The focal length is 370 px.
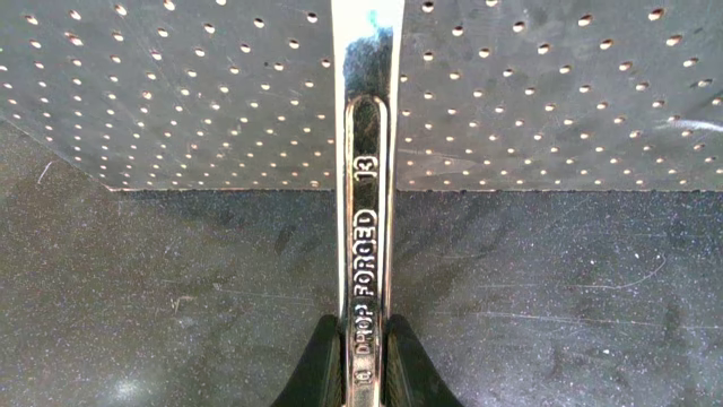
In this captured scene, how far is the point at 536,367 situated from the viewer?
0.759 feet

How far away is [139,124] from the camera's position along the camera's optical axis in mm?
255

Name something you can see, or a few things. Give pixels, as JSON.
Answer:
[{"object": "steel wrench", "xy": [368, 193]}]

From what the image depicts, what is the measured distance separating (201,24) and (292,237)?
169 millimetres

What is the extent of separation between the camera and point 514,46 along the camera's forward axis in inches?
6.56

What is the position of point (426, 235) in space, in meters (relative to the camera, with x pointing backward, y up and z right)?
(-0.277, -0.023, 0.055)

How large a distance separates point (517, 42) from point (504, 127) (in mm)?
60

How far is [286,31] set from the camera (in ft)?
0.568

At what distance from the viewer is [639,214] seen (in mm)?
253

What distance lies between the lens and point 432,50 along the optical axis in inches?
6.83

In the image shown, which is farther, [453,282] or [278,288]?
[278,288]

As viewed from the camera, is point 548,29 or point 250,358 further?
point 250,358

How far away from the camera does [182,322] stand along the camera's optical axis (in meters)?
0.288

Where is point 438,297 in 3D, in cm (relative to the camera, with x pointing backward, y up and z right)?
(-25.8, -6.6, 6.0)

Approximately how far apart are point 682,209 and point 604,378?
129 mm

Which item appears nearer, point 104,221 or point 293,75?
point 293,75

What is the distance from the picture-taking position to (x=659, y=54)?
0.163 m

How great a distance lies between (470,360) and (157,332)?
0.779 ft
